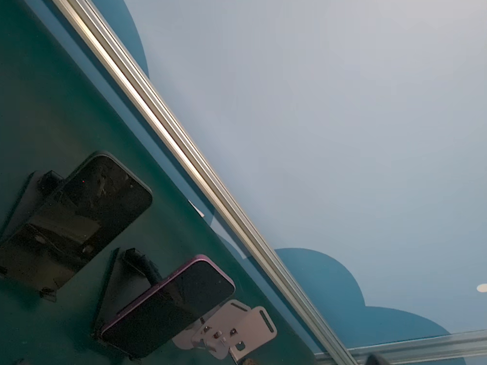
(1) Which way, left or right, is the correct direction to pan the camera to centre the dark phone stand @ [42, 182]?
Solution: left
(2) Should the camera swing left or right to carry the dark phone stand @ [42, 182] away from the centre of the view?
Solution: right
